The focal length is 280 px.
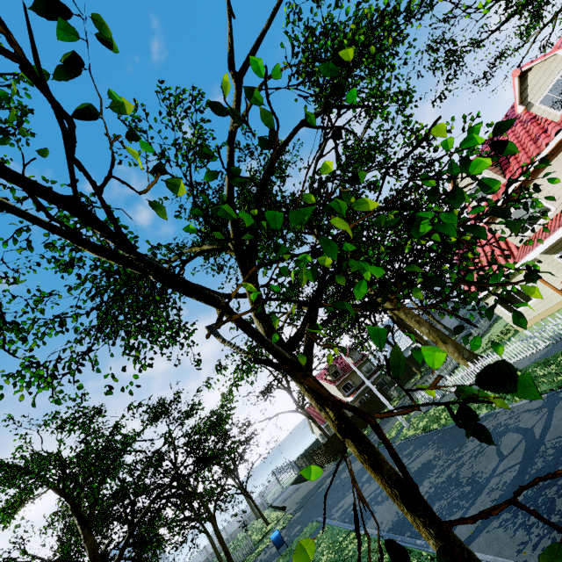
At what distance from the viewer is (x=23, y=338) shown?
498 centimetres

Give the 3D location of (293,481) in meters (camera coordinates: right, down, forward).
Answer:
(2.17, 34.19, 47.88)

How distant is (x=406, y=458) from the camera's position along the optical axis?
1619cm

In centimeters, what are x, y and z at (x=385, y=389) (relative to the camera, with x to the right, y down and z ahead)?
(1573, 1639, 4247)

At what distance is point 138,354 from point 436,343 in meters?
20.9

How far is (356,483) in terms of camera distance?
1.11m

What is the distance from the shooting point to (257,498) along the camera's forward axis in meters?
67.8

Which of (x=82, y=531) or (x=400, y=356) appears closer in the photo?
(x=400, y=356)

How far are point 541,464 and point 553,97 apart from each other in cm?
1468

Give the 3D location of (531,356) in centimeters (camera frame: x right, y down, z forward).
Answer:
(1264, 378, 1416)

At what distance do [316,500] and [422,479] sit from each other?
16.1 m

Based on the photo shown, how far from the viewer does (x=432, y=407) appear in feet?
65.8

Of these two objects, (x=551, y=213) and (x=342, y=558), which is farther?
(x=551, y=213)

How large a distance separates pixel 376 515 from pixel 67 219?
16.7 m

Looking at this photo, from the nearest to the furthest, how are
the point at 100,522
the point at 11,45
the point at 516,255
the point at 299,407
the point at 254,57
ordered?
the point at 11,45
the point at 254,57
the point at 516,255
the point at 100,522
the point at 299,407

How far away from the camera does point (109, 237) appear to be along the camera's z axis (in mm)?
1606

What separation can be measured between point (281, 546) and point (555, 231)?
24.4m

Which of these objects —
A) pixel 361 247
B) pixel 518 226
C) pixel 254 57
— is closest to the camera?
pixel 518 226

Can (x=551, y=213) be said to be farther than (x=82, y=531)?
Yes

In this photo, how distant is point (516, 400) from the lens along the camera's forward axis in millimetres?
11789

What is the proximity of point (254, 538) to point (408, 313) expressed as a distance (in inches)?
1187

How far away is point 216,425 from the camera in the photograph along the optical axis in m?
14.9

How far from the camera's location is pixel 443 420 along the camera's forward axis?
53.9ft
